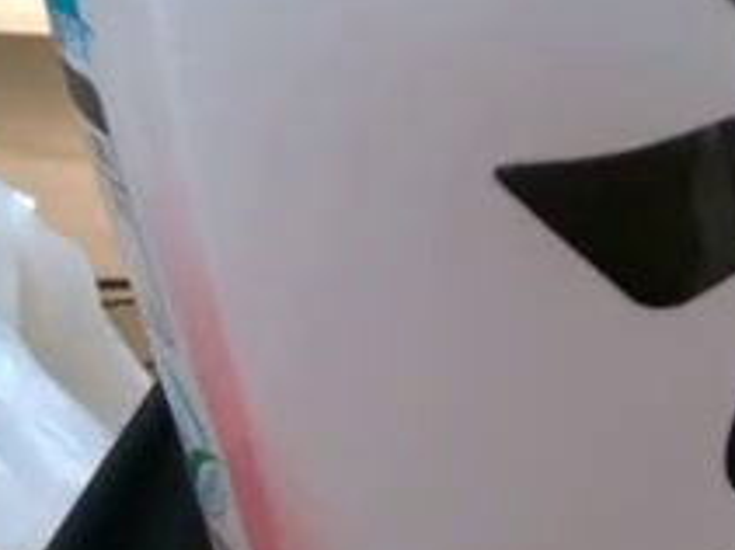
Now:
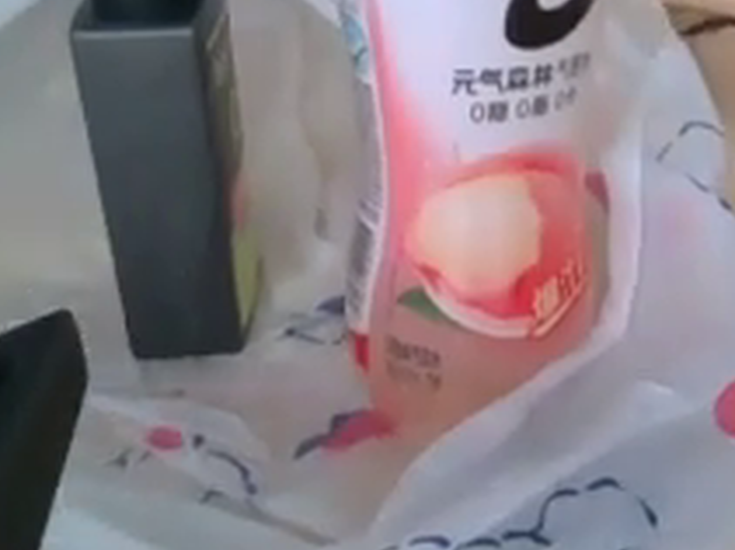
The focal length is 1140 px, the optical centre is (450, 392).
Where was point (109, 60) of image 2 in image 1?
out of view
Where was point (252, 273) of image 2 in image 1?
out of view
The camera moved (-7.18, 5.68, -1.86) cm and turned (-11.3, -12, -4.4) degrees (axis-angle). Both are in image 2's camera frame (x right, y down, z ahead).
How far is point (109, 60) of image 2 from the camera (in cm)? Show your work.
Same point in image 1: out of view, so can't triangulate
Estimated depth: about 27.9 cm
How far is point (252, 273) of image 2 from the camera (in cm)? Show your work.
Same point in image 1: out of view, so can't triangulate
Estimated depth: about 34.8 cm
